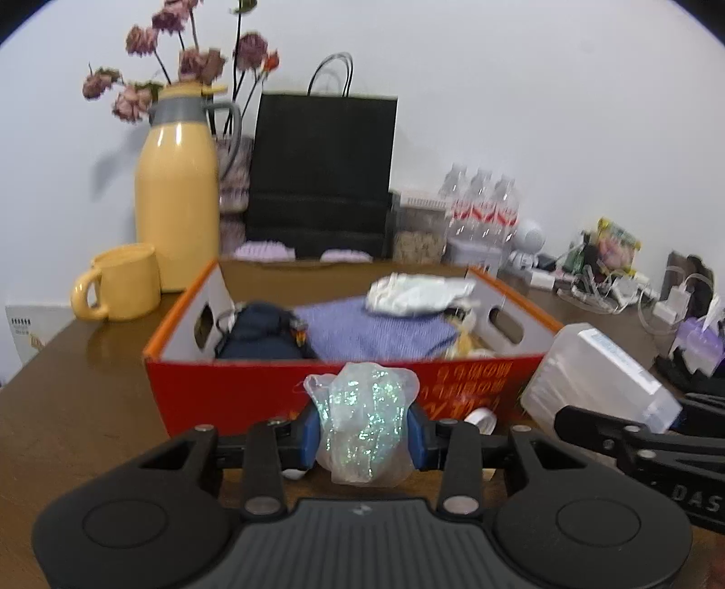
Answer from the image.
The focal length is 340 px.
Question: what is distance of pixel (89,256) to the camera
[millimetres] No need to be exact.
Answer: 648

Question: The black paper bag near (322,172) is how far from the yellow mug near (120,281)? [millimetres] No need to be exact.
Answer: 385

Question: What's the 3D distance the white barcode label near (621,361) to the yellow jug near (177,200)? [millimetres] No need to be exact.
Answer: 508

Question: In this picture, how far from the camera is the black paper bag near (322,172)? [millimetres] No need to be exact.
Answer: 555

